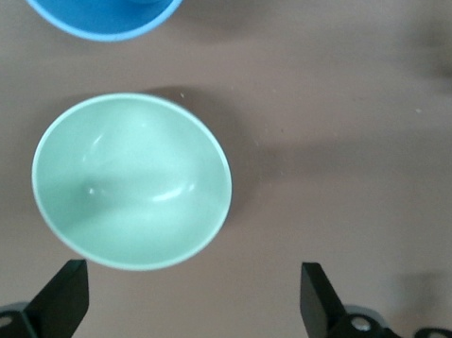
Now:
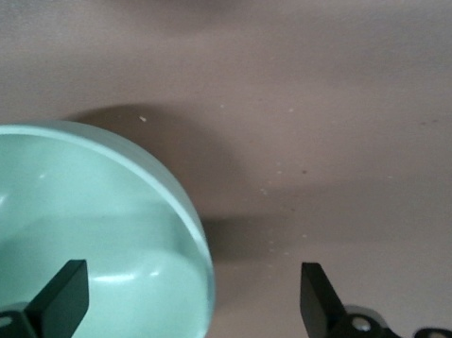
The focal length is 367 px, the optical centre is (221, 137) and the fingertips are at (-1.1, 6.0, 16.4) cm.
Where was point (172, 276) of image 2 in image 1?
[201, 192]
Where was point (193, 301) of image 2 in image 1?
[215, 207]
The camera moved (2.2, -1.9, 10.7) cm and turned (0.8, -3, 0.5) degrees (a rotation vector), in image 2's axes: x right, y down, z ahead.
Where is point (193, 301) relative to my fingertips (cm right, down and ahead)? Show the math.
Match in image 1: (215, 207)
Lens distortion: small
With the camera's turn undone = (215, 207) rotated by (-0.8, 3, -0.5) degrees = (235, 212)
Disparity in y = 212 - 301 = -89 px
Pixels from centre = 212 - 137 = 75 px
Depth = (focal length × move down - pixels from centre × move ahead) / disparity = (367 × (-1.9) - 75 × 10.7) / (-89) = (-697.3 - 802.5) / (-89) = -1499.8 / (-89) = 16.9 cm
Right of the camera = (x - centre x) × depth / focal length = (193 - 221) × 16.9 / 367 = -1.3 cm
Down from the camera = (y - centre y) × depth / focal length = (301 - 137) × 16.9 / 367 = 7.6 cm
From the fingertips = (right, down, depth) - fingertips = (-1.3, 7.6, 16.9) - (-1.1, 6.0, 16.4) = (-0.2, 1.6, 0.5) cm
Would the fingertips close on that exact spot? maybe
